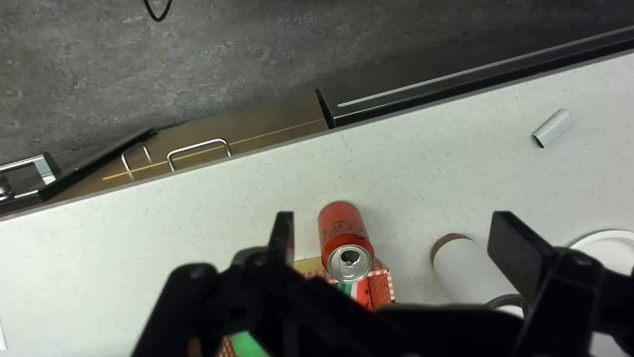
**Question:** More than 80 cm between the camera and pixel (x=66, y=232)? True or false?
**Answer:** False.

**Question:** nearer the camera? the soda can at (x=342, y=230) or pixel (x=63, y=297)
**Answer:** The soda can at (x=342, y=230).

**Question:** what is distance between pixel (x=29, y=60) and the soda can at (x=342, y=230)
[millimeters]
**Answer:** 1460 mm.

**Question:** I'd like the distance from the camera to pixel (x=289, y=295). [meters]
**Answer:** 0.092 m.

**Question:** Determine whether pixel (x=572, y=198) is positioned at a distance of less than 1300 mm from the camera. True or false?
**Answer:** True.

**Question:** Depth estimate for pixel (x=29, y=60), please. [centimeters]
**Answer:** 131.7 cm.

